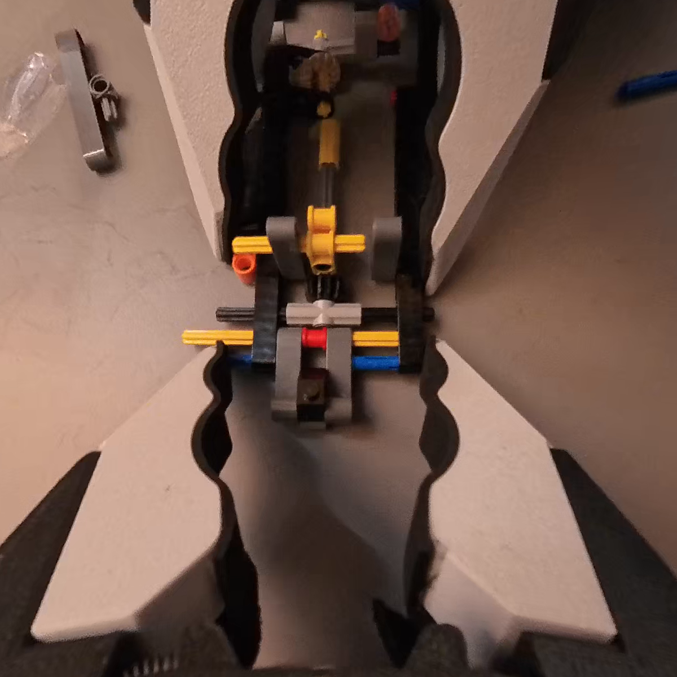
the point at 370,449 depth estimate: 0.145 metres.
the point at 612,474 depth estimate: 0.143 metres.
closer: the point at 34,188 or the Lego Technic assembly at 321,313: The Lego Technic assembly at 321,313.
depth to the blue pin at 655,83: 0.175 metres.
